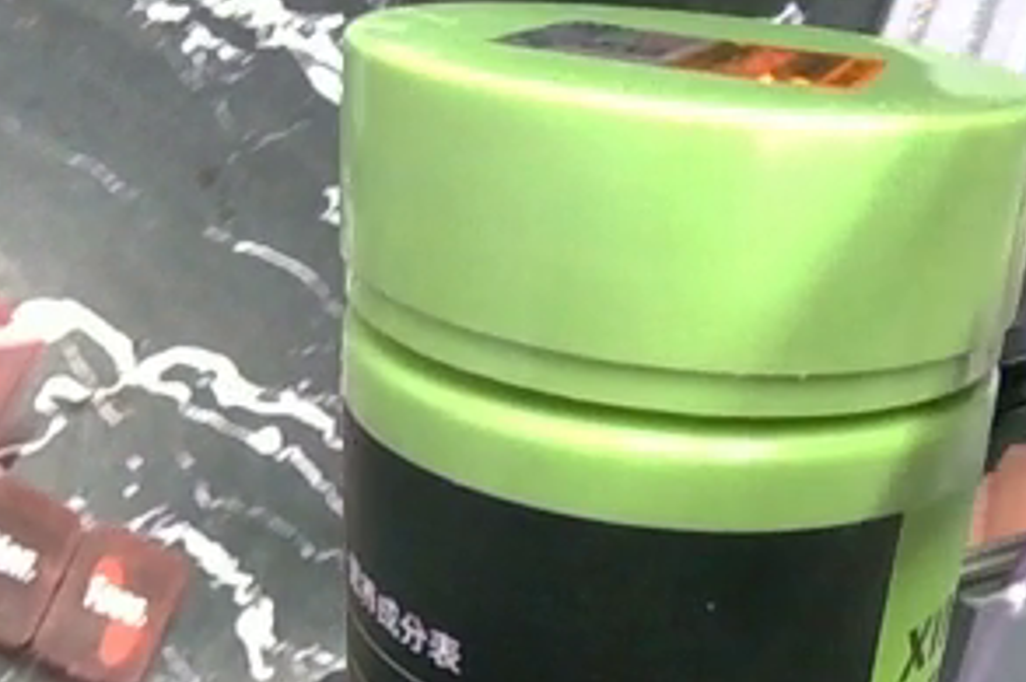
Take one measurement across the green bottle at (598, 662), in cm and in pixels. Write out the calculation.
True size: about 4.5 cm
Edge pixels: (352, 649), (933, 681)
Size in pixels = sqrt((933 - 352)^2 + (681 - 649)^2) = 582 px
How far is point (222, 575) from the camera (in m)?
0.397
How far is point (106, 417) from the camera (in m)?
0.391
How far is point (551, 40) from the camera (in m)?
0.092
